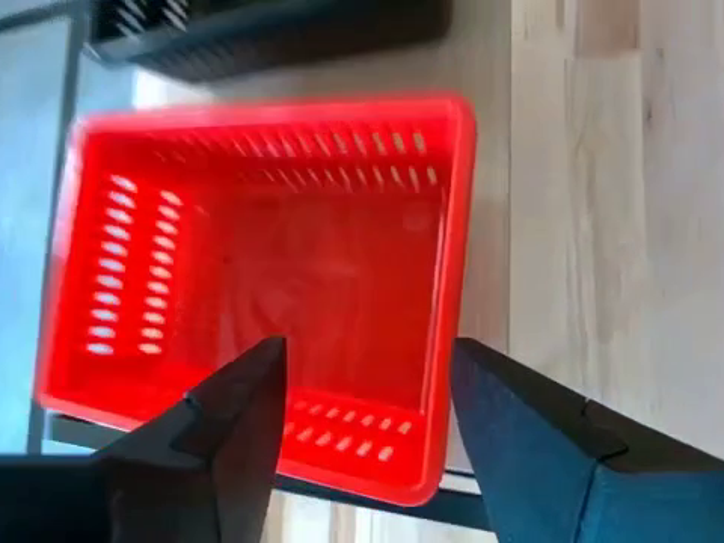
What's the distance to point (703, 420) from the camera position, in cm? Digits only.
29.2
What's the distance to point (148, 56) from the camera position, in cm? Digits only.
24.2
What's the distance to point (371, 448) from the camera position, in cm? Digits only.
16.0
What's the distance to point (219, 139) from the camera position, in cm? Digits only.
18.8
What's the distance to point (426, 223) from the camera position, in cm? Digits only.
20.7
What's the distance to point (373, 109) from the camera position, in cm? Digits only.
15.6
